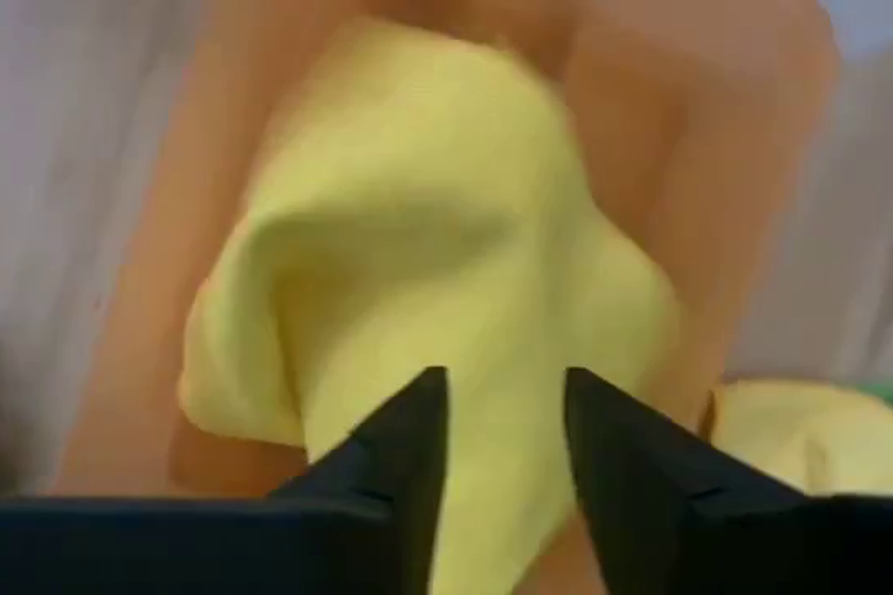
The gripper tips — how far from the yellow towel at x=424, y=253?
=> 0.069 m.
